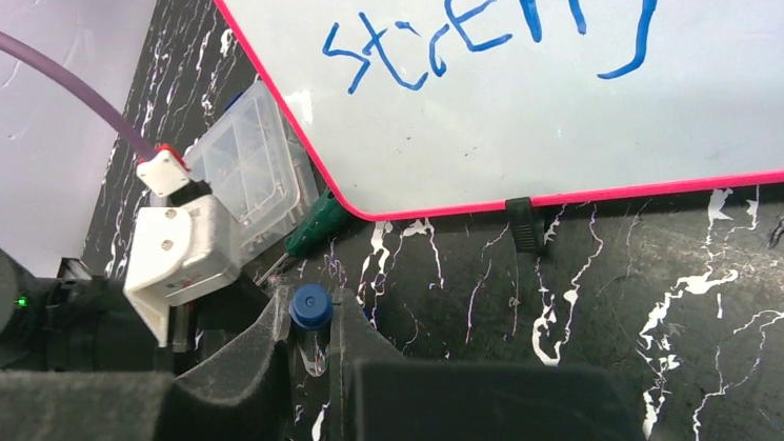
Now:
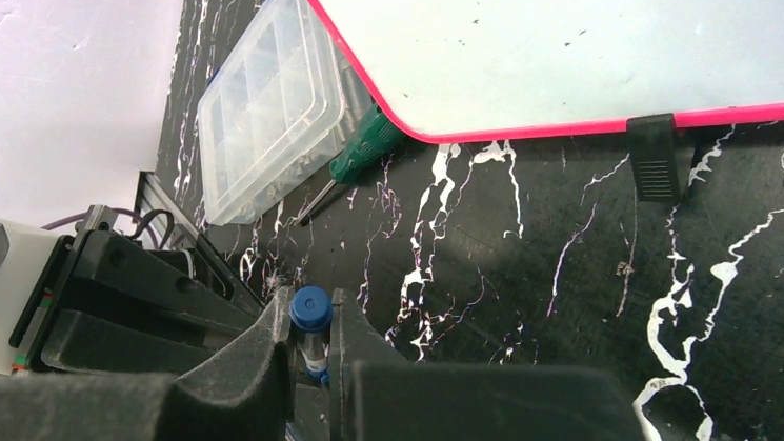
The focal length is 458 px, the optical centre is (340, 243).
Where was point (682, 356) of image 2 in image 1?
[555, 355]
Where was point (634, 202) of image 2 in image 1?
[514, 257]
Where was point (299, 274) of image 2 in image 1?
hidden
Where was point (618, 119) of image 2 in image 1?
[499, 201]
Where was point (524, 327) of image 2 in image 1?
[450, 354]
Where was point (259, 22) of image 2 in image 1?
[219, 126]
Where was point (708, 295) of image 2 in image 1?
[564, 312]
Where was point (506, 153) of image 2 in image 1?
[427, 228]
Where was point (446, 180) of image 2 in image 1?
[383, 250]
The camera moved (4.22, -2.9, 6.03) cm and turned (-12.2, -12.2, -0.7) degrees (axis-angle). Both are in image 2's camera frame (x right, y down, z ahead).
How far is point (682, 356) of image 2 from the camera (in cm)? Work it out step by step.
In image 1: (555, 355)
Lens distortion: small
Without the rotation = (555, 355) rotated by (12.2, 12.2, 0.7) degrees = (679, 267)
Shift in y = 267 − 356 = -89 px
Pixels from centre = 267 − 243 = 24 px
Depth = (focal length × move down − pixels from centre × move ahead) ÷ shift = (458 × (-2.9) − 24 × 6.03) ÷ (-89) = (-1328.2 − 144.72) ÷ (-89) = -1472.92 ÷ (-89) = 16.5 cm
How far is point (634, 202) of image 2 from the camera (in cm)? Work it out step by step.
In image 1: (514, 257)
Lens distortion: small
Without the rotation = (514, 257) rotated by (12.2, 12.2, 0.7) degrees = (642, 157)
Shift in y = 157 − 202 = -45 px
Pixels from centre = 157 − 243 = -86 px
Depth = (focal length × move down − pixels from centre × move ahead) ÷ shift = (458 × (-2.9) − (-86) × 6.03) ÷ (-45) = (-1328.2 − (-518.58)) ÷ (-45) = -809.62 ÷ (-45) = 18.0 cm
